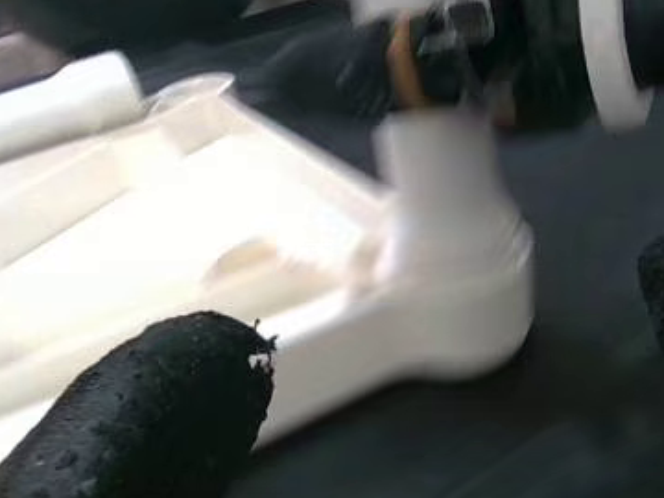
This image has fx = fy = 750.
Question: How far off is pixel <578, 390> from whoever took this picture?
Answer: 255 mm.

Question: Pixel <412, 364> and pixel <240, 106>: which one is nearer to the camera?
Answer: Pixel <412, 364>.

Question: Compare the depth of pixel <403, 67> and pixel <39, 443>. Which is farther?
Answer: Pixel <403, 67>.

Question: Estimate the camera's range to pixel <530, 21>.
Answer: 201 mm.

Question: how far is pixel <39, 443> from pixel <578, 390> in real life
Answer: 218 mm.

